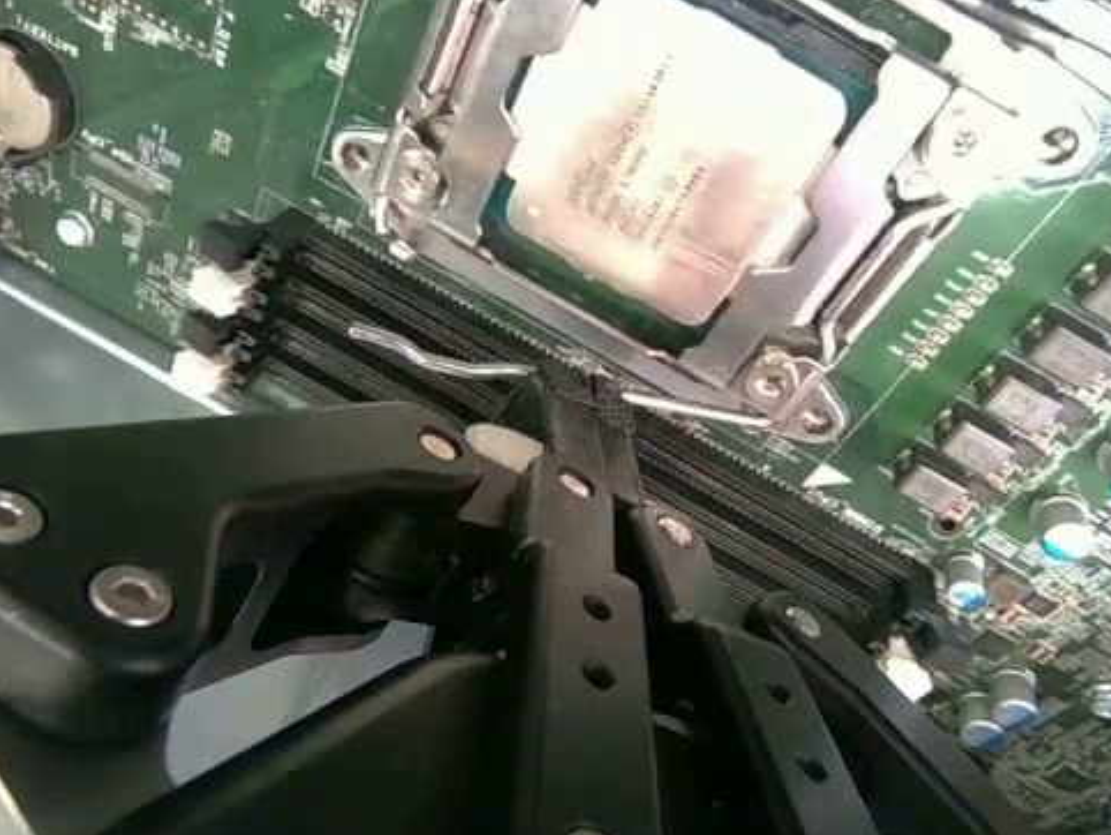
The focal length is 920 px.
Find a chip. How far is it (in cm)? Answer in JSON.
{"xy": [676, 139], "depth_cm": 13.5}
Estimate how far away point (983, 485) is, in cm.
16.0
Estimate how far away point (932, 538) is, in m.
0.170
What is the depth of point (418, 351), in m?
0.177
